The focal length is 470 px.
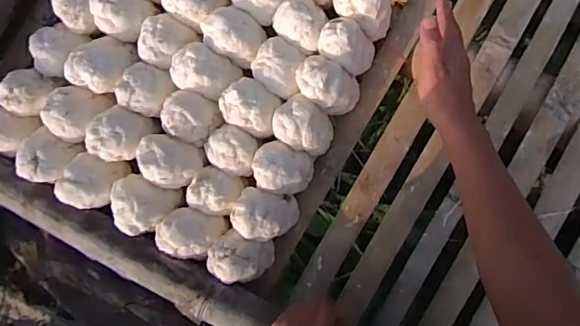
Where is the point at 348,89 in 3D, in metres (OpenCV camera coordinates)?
(0.079, -0.100, 0.641)

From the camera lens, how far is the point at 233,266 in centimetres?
60.2

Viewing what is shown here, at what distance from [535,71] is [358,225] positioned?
33.4 centimetres

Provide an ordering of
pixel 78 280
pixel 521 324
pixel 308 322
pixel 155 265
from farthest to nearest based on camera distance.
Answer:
pixel 78 280 > pixel 155 265 > pixel 308 322 > pixel 521 324

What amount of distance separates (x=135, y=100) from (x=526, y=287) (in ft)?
1.654

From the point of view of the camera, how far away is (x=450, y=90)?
0.530 m

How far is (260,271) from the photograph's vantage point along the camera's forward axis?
24.92 inches

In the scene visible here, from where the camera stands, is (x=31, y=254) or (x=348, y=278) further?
(x=31, y=254)

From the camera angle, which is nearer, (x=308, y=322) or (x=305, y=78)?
(x=308, y=322)

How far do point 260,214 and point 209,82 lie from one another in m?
0.187

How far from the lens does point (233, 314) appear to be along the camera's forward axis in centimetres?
60.5

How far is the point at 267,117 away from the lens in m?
0.631

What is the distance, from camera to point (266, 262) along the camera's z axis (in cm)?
63.7

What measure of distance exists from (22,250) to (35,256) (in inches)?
2.00

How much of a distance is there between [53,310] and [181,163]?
1.049 metres

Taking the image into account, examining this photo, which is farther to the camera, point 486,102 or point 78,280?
point 78,280

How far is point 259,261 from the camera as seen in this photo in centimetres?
62.7

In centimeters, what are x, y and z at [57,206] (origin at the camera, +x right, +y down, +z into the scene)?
(-31.0, 5.8, 62.8)

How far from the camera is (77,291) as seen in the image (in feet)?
4.581

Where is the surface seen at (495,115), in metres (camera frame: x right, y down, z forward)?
(0.293, -0.068, 0.671)

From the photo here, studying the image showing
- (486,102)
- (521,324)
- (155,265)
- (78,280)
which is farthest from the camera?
(78,280)

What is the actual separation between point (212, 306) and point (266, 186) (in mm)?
168

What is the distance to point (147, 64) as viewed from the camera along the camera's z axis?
25.71 inches
